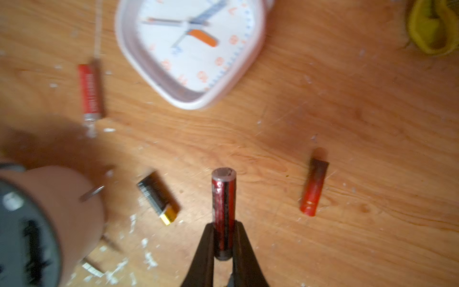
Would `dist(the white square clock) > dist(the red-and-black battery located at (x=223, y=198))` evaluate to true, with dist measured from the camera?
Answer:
yes
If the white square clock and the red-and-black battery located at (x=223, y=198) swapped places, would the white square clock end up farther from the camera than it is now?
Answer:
no
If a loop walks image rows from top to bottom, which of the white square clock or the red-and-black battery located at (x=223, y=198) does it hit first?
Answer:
the white square clock
